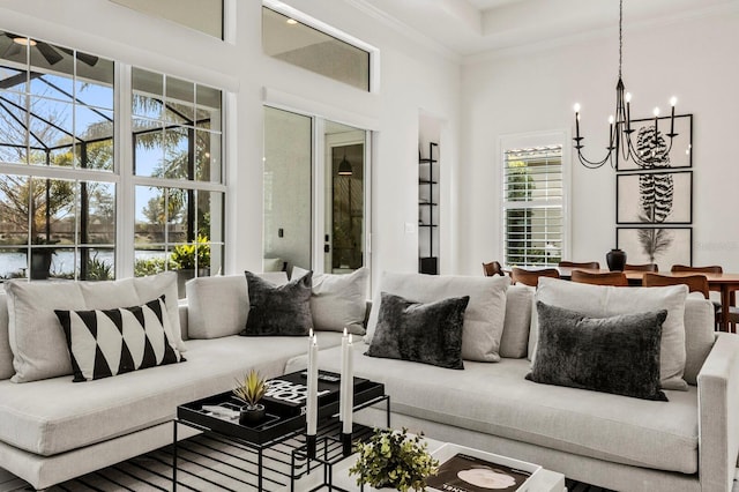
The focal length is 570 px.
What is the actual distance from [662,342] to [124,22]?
3600 millimetres

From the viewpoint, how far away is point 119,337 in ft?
9.15

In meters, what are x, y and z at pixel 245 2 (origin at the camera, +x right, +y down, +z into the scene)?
(-0.97, -1.90, 4.48)

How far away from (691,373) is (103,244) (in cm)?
344

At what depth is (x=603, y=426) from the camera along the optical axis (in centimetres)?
220

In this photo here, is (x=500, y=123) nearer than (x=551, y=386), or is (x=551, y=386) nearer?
(x=551, y=386)

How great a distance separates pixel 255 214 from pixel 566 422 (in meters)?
3.04

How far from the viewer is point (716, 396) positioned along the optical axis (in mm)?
2006

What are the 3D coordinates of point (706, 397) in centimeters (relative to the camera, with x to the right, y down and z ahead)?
(119, 54, 202)

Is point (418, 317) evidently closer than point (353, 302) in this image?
Yes

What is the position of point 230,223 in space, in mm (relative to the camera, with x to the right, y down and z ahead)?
(-1087, -176, 4469)

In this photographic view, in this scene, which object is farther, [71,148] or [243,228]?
[243,228]

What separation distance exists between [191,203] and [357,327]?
61.0 inches

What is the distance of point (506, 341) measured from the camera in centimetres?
318

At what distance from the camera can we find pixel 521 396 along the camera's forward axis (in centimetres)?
246

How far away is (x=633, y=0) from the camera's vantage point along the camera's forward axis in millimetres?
5473

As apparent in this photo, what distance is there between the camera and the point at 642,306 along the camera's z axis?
2645 millimetres

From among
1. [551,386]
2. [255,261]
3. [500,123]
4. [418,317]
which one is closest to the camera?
[551,386]

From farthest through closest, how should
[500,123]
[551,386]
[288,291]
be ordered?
1. [500,123]
2. [288,291]
3. [551,386]

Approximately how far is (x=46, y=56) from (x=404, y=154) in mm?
3721

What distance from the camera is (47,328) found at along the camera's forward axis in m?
2.68

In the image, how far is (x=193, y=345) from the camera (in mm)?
3451

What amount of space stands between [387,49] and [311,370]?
495 cm
